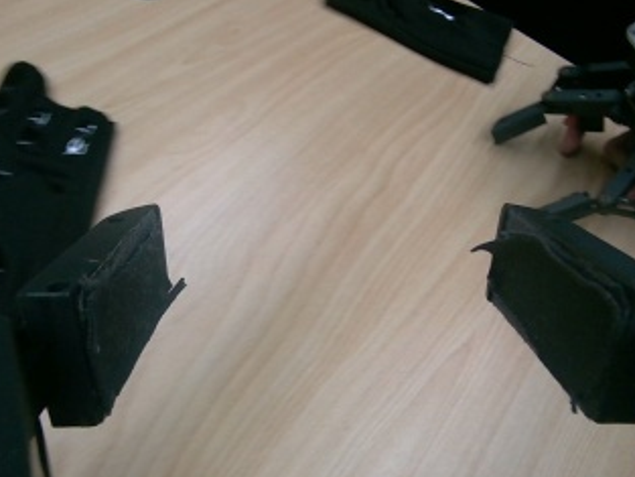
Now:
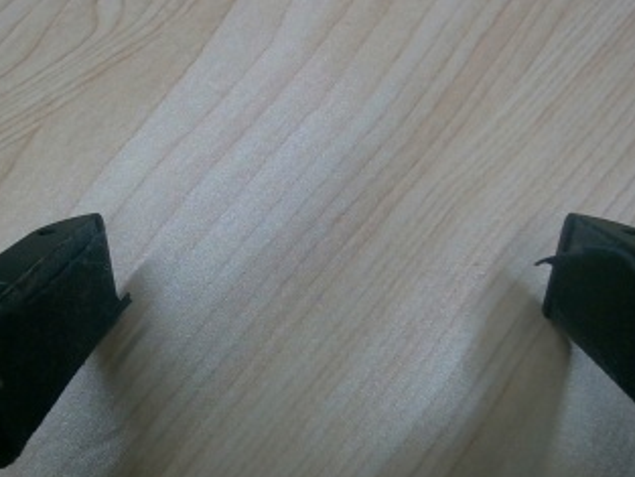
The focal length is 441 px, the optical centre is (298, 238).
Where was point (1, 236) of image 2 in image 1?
[141, 404]
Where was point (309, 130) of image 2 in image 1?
[279, 353]
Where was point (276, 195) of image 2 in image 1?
[264, 387]
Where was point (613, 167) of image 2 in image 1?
[407, 376]
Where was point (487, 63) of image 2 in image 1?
[360, 319]
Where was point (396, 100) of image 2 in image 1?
[318, 338]
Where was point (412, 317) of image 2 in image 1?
[318, 446]
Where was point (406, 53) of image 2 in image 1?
[324, 312]
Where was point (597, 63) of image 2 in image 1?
[408, 320]
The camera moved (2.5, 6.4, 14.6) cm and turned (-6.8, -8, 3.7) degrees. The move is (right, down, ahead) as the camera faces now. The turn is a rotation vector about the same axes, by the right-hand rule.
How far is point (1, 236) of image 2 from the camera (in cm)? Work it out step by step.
In image 1: (141, 404)
Lens distortion: small
With the camera's turn undone = (141, 404) rotated by (6.8, 8, -3.7) degrees = (220, 349)
Disparity in x = 220 − 1 = 219 px
Pixels from centre = 220 − 298 = -78 px
Depth = (focal length × move right − pixels from centre × move ahead) / disparity = (441 × 2.5 − (-78) × 14.6) / 219 = (1102.5 − (-1138.8)) / 219 = 2241.3 / 219 = 10.2 cm
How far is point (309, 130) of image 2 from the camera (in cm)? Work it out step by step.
In image 1: (279, 353)
Lens distortion: small
With the camera's turn undone = (279, 353) rotated by (6.8, 8, -3.7) degrees = (346, 298)
Disparity in y = 298 − 130 = 168 px
Pixels from centre = 298 − 238 = 60 px
Depth = (focal length × move down − pixels from centre × move ahead) / disparity = (441 × 6.4 − 60 × 14.6) / 168 = (2822.4 − 876) / 168 = 1946.4 / 168 = 11.6 cm
